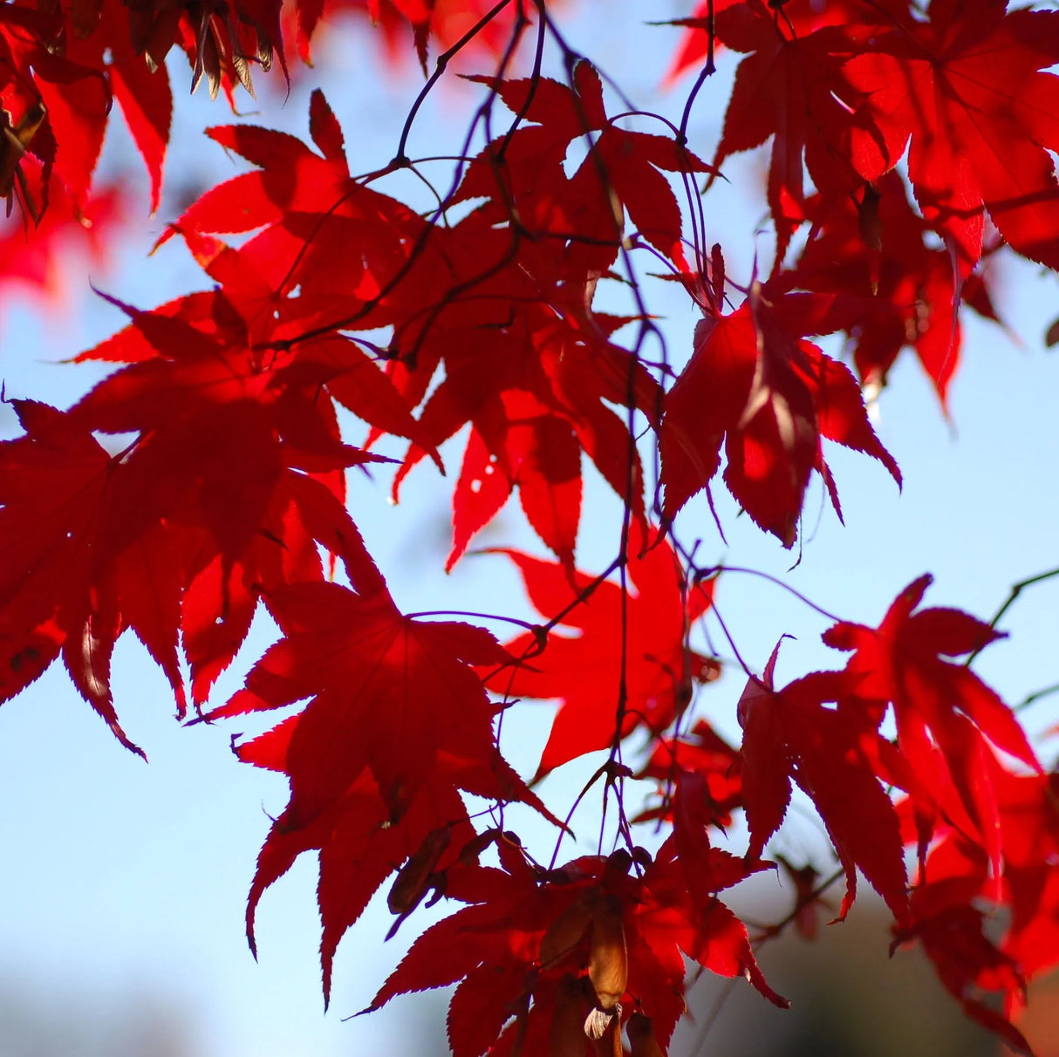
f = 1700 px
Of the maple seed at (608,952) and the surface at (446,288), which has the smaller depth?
maple seed at (608,952)
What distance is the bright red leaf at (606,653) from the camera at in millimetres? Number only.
340
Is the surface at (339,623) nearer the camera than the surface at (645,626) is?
yes
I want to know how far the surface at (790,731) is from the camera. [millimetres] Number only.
299
